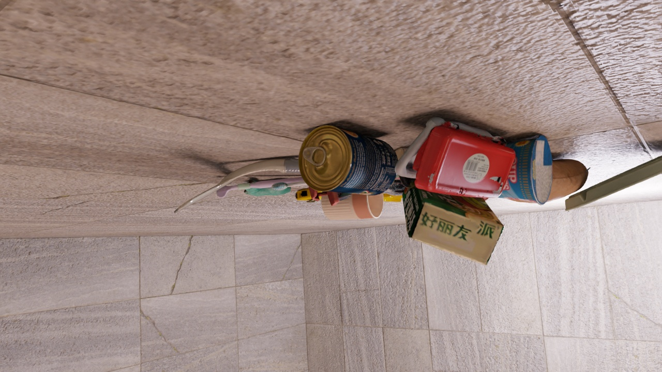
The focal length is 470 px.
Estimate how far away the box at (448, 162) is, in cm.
59.0
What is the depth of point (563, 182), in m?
0.86
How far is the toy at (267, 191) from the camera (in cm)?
91.2
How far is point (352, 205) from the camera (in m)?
0.95
